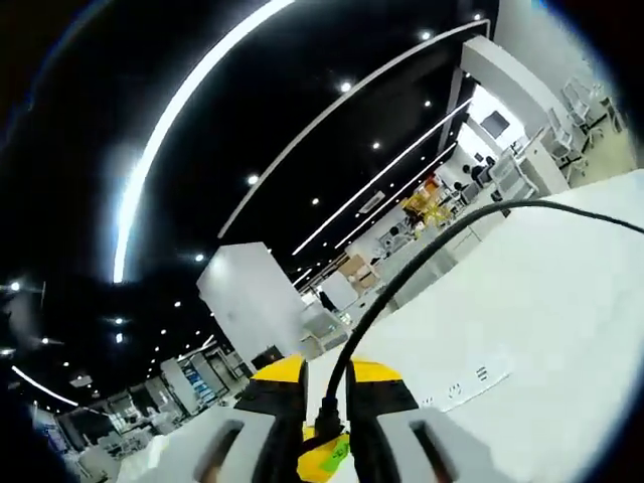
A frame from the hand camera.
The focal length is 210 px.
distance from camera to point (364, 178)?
4.80 m.
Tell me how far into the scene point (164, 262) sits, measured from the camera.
2.84 m.
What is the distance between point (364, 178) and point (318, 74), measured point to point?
3.14 m.
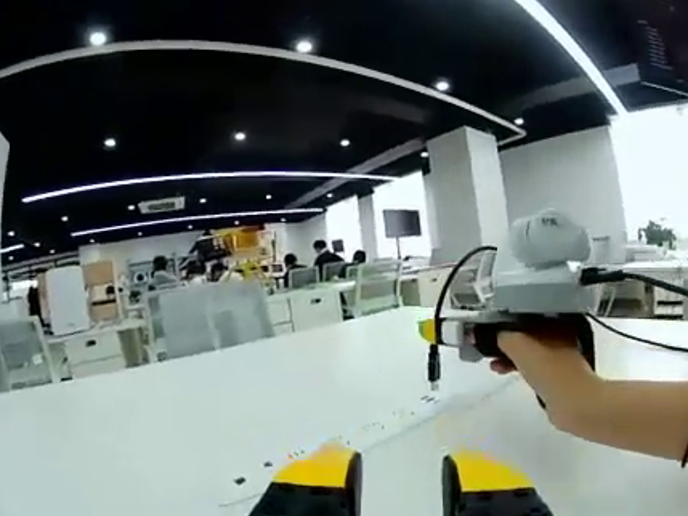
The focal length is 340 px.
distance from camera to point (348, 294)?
2.73 m.
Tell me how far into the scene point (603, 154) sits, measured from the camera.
3.49 m.
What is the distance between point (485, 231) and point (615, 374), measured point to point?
3.87 m.
